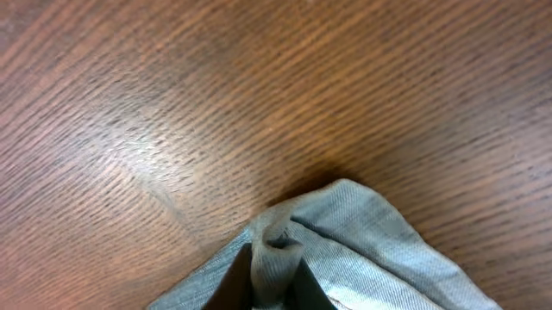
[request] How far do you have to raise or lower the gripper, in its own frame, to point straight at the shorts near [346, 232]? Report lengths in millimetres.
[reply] up 8 mm
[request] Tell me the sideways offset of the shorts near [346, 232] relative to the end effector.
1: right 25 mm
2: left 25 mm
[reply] 1: right 25 mm
